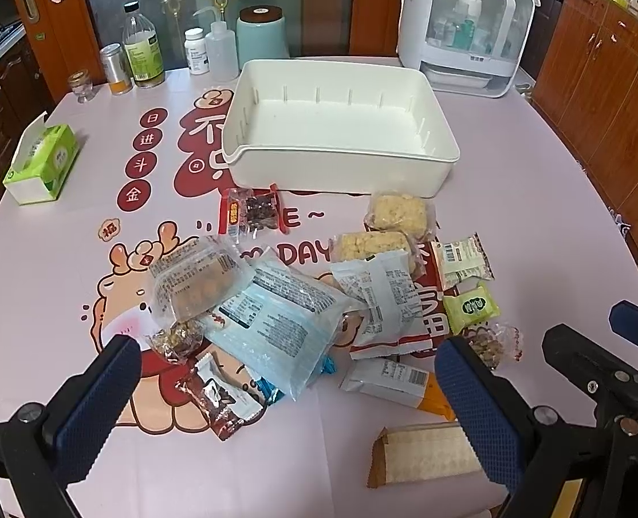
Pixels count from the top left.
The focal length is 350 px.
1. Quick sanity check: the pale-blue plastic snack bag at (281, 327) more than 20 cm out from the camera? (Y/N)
Y
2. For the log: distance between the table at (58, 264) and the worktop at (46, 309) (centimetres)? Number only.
7.3
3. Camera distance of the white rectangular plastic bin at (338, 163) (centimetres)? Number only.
43.5
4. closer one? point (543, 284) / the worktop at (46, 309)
worktop at (46, 309)
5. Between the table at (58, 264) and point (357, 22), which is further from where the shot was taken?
point (357, 22)
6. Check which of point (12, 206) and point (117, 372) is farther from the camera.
point (12, 206)
